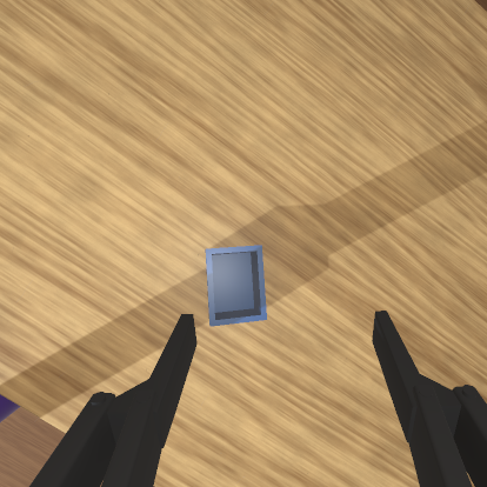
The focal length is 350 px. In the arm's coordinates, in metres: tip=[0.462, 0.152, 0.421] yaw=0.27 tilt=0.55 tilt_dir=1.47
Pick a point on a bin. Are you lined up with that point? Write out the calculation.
Bin: pixel (235, 285)
Going straight down, the gripper lands at: (231, 284)
Error right in the picture ≈ 0.006 m
Error up in the picture ≈ -0.001 m
Picture right, in the arm's axes = (cos(yaw), sin(yaw)) = (cos(0.27), sin(0.27)) = (0.964, 0.267)
Picture up, in the arm's axes = (-sin(yaw), cos(yaw)) = (-0.267, 0.964)
Move = error right × picture right + error up × picture up = 0.006 × (0.964, 0.267) + (-0.001) × (-0.267, 0.964) = (0.006, 0.001) m
Goal = tip + move = (0.462, 0.152) + (0.006, 0.001) = (0.468, 0.153) m
Length of the move = √(0.006² + 0.001²) = 0.006 m
Lined up (within 0.02 m)? 0.006 < 0.02, so yes
